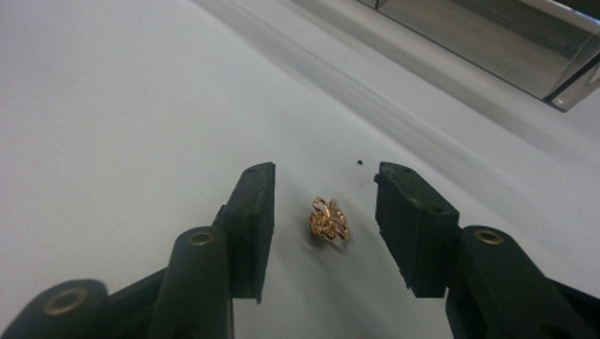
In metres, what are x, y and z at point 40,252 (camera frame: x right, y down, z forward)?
(-0.096, 0.031, 0.113)

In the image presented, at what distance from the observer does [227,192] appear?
0.123 meters

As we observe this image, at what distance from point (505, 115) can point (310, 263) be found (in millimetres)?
113

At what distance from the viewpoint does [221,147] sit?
0.133 meters

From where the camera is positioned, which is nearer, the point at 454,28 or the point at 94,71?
the point at 454,28

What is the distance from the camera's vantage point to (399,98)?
14.5 centimetres

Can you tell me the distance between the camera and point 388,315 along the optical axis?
4.06 inches

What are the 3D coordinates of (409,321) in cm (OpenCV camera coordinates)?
(3.7, 5.1, 10.2)

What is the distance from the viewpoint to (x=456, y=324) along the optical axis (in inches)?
2.61

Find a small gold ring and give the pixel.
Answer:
(329, 221)

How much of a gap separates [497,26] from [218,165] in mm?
112

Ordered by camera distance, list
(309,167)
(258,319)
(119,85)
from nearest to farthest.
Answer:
(258,319)
(309,167)
(119,85)

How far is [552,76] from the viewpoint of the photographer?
9.8 centimetres

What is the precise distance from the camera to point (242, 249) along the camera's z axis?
0.068m

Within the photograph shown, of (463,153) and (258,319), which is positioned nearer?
(258,319)

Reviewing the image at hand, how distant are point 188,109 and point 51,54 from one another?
0.085 meters

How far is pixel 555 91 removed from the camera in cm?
10.0

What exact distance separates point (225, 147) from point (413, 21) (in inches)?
3.62
